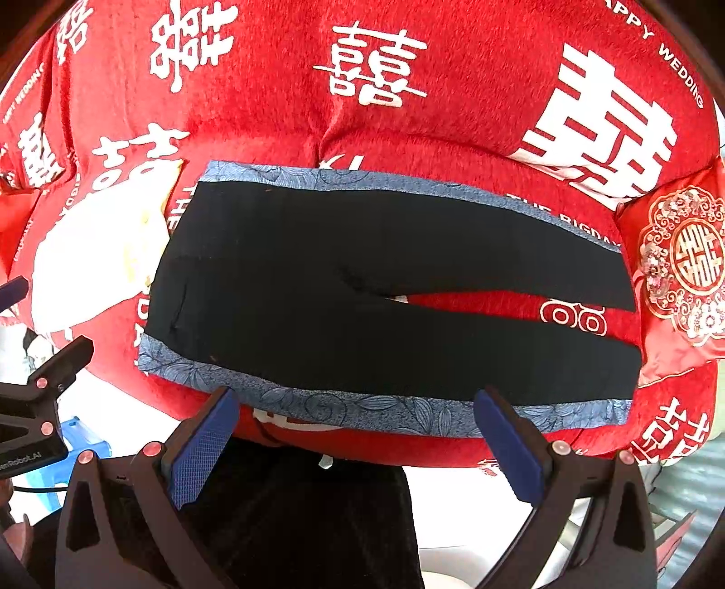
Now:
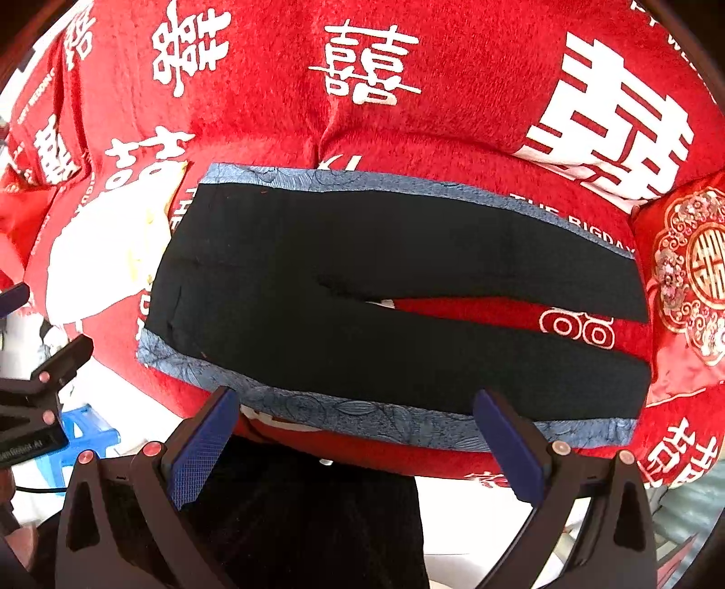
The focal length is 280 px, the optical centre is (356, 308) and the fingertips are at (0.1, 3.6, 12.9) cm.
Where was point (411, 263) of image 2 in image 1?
[420, 260]
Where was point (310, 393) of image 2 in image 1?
[332, 391]
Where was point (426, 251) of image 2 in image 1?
[434, 248]
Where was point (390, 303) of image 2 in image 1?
[404, 298]
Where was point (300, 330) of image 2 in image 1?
[317, 328]
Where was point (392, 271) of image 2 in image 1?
[400, 268]
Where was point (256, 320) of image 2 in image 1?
[269, 319]
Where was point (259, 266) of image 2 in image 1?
[267, 264]
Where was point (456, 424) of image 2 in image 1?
[472, 412]
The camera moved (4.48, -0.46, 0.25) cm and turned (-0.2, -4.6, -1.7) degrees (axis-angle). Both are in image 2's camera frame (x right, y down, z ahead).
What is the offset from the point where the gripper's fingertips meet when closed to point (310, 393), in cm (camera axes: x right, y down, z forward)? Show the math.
Match in image 1: (332, 391)
Lens distortion: small
Corrected for the turn = (332, 391) rotated by (0.2, 4.6, 1.7) degrees = (352, 389)
Disparity in x = 352 - 310 = 42 px
Pixels from centre = 352 - 356 = -4 px
Depth = (focal length · move right - pixels from centre · move ahead) / disparity = (280 · 4.48 - (-4) · 0.25) / 42 = (1254.4 - (-1)) / 42 = 1255.4 / 42 = 29.9 cm
Right of the camera ≈ -5.0 cm
Down from the camera ≈ 9.5 cm
From the fingertips = (right, down, depth) - fingertips = (-5.0, 9.5, 29.9) - (0.1, 3.6, 12.9) = (-5.1, 5.9, 17.0) cm
Between the fingers? no
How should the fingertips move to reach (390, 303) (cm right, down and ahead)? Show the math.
Match in image 1: (404, 298)
Lens distortion: small
Corrected for the turn = (404, 298) rotated by (0.2, 4.6, 1.7) degrees = (428, 299)
Disparity in x = 428 - 390 = 38 px
Pixels from centre = 428 - 356 = 72 px
Depth = (focal length · move right - pixels from centre · move ahead) / disparity = (280 · 4.48 - 72 · 0.25) / 38 = (1254.4 - 18) / 38 = 1236.4 / 38 = 32.5 cm
Right of the camera = (x - centre x) · depth / focal length = (390 - 356) · 32.5 / 280 = 3.9 cm
Down from the camera = (y - centre y) · depth / focal length = (303 - 308) · 32.5 / 280 = -0.6 cm
From the fingertips = (right, down, depth) - fingertips = (3.9, -0.6, 32.5) - (0.1, 3.6, 12.9) = (3.8, -4.2, 19.6) cm
Between the fingers? no
